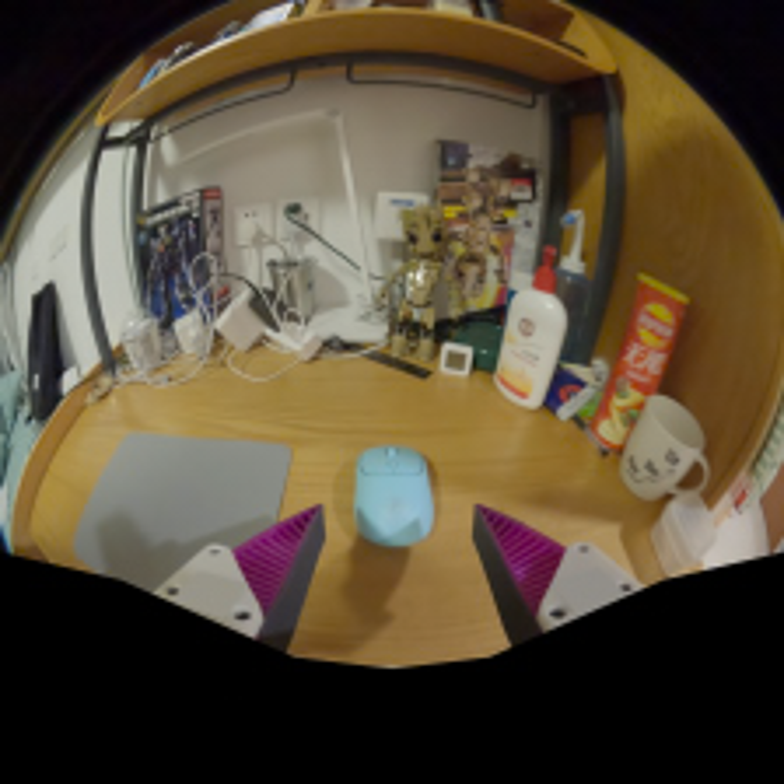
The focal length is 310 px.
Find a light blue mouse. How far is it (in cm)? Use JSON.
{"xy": [393, 502], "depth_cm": 22.7}
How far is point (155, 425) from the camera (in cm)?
32.0
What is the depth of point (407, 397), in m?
0.393
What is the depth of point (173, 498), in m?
0.234
